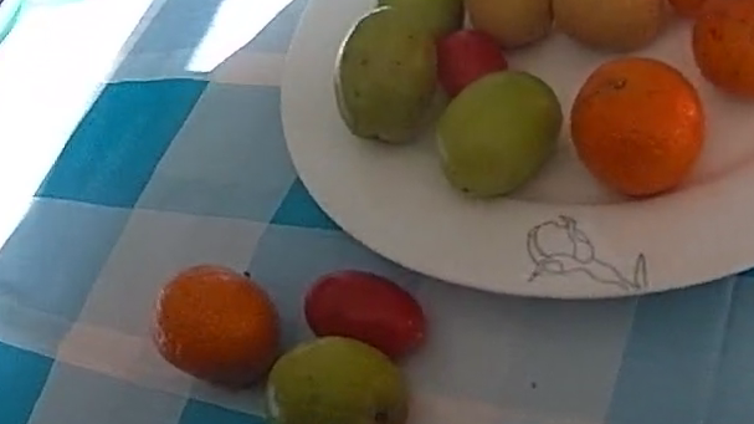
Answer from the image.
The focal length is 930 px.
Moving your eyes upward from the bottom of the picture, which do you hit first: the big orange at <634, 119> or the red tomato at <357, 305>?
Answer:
the red tomato
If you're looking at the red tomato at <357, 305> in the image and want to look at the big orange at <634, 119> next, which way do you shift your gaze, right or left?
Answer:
right
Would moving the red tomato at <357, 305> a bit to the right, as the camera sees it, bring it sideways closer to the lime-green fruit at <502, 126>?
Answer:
yes
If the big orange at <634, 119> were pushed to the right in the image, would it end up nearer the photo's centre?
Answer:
no
